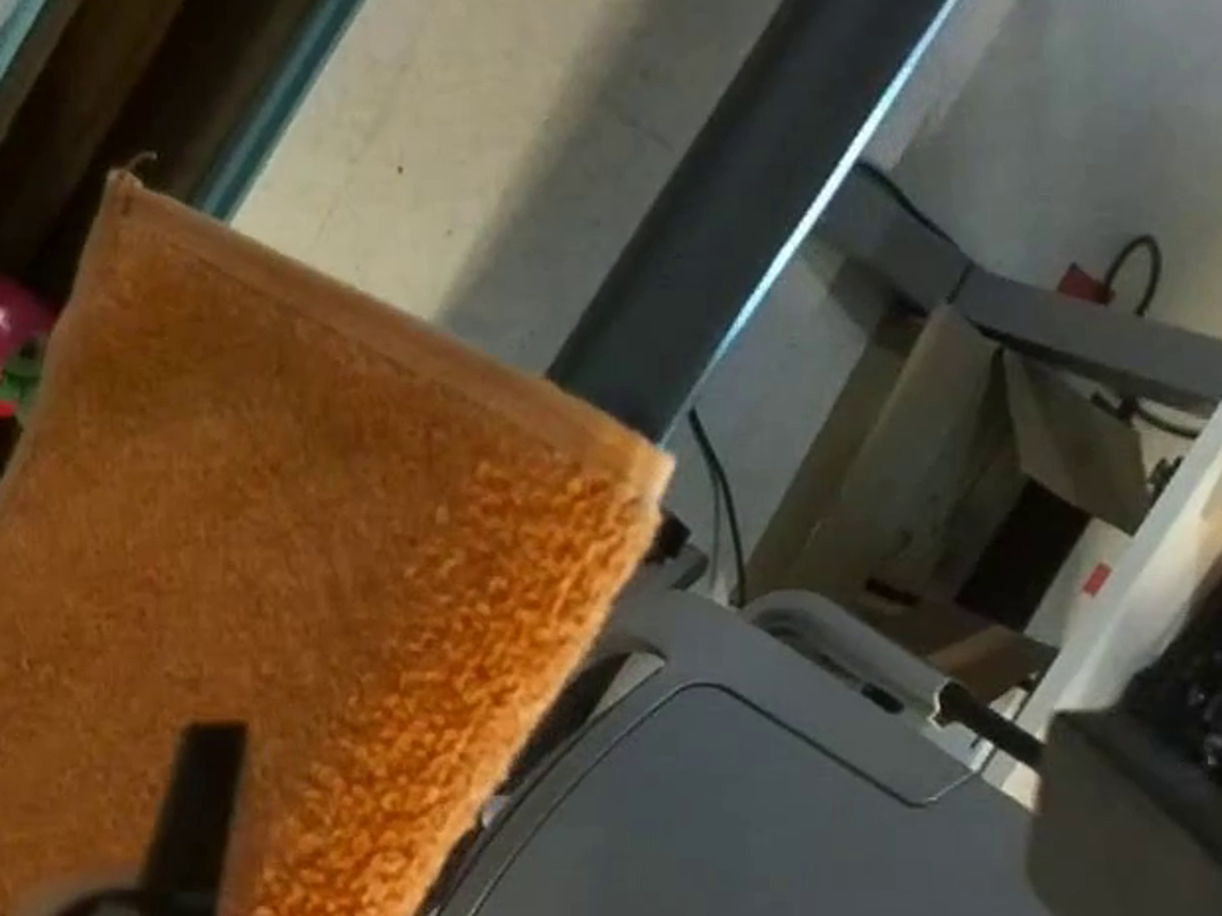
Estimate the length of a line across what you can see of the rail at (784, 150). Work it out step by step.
Real size ≈ 2.1 cm
Edge pixels: (716, 107), (841, 186)
Apparent size = √((841 − 716)² + (186 − 107)²) = 148 px
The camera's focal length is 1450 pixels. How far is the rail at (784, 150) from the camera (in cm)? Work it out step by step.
Depth = focal length × real size ÷ apparent size = 1450 × 2.1 ÷ 148 = 20.6 cm
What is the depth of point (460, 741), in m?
0.21
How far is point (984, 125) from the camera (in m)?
1.57
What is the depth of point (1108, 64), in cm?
161.7
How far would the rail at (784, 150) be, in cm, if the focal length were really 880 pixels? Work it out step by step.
Depth = focal length × real size ÷ apparent size = 880 × 2.1 ÷ 148 = 12.5 cm
